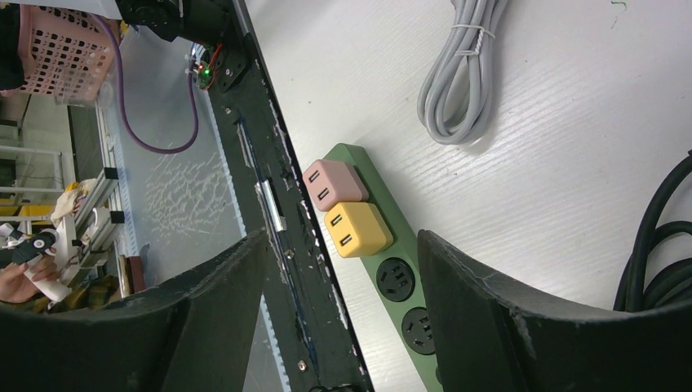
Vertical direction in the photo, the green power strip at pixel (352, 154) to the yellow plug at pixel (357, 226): down.
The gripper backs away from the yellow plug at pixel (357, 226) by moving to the left.
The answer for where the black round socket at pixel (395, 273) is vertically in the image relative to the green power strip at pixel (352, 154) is down.
